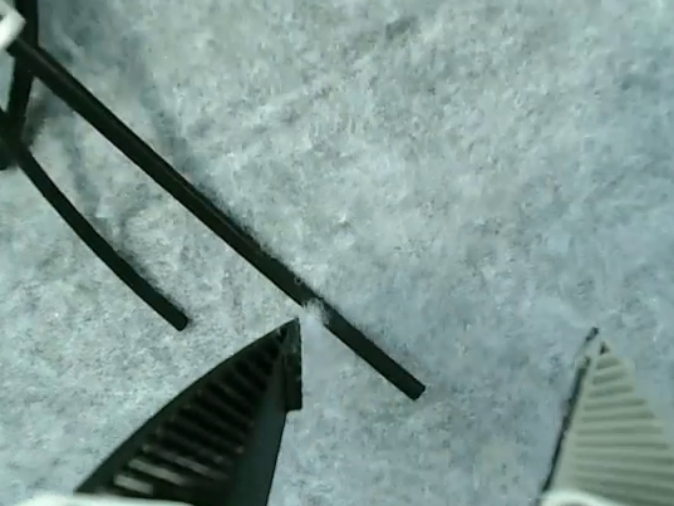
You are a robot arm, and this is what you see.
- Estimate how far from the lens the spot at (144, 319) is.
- Around 0.161 m.
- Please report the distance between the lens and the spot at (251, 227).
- Around 0.148 m.
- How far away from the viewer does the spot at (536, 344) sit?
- Around 0.162 m.
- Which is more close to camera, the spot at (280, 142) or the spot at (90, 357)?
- The spot at (280, 142).
